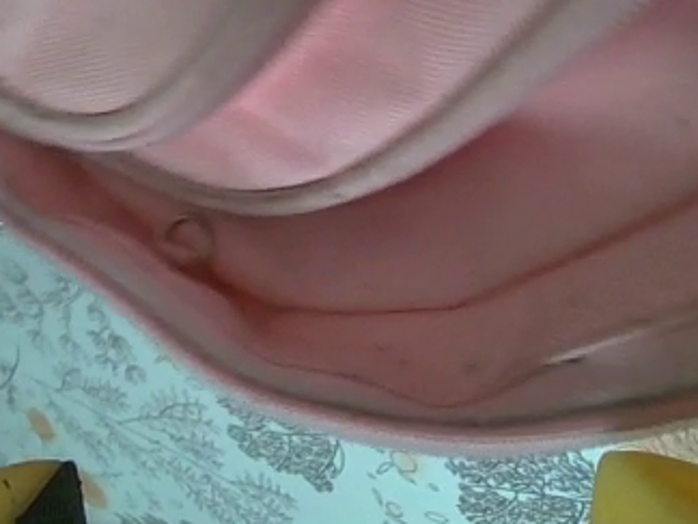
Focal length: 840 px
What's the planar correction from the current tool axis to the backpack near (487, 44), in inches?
Aligning the claw with the backpack near (487, 44) in the tool frame takes 0.8 inches to the right and 1.5 inches up.
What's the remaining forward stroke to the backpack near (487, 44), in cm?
Approx. 4.2 centimetres.
